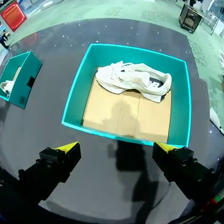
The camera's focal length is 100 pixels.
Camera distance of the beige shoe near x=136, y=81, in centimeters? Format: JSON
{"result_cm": 29.6}
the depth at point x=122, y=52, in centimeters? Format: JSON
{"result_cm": 32.7}
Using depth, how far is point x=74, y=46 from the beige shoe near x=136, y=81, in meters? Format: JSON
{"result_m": 0.470}
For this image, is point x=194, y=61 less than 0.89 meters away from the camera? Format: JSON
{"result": true}
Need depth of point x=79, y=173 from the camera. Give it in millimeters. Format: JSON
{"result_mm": 358}
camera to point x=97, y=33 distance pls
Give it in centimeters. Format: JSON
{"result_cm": 51.3}
